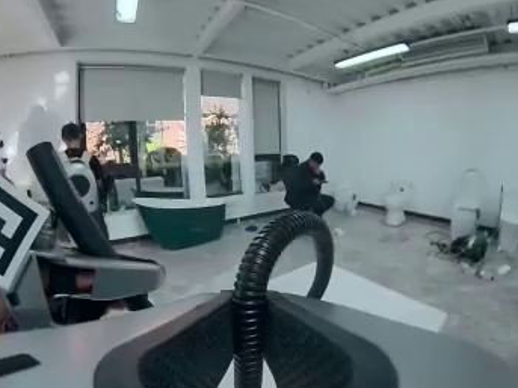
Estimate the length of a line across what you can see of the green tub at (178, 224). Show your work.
Physical size ≈ 108.2 cm
Edges: (144, 223), (224, 223)
Apparent size = 224 - 144 = 80 px
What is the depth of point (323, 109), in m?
4.651
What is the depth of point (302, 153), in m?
4.503
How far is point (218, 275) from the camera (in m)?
2.305
